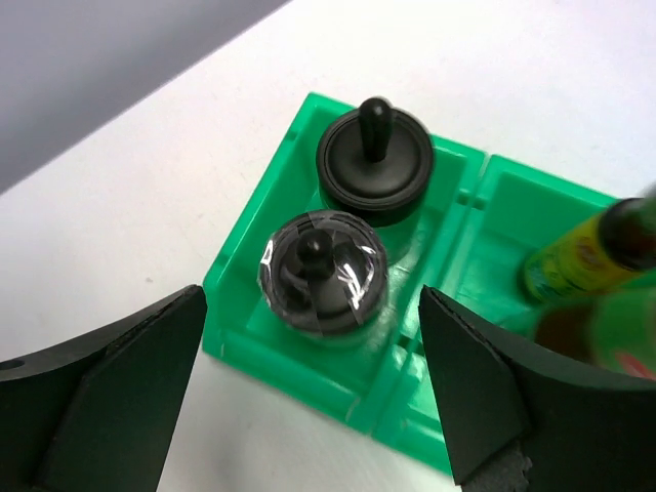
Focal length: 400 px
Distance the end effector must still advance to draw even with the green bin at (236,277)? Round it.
6 cm
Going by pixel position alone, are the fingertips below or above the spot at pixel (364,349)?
above
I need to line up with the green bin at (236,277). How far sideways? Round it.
left 5 cm
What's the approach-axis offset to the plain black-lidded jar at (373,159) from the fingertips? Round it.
8 cm
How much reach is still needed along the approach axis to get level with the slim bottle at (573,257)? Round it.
5 cm
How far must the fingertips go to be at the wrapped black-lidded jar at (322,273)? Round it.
2 cm
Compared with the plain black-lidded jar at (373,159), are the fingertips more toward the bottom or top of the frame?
bottom
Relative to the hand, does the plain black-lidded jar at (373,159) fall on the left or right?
right
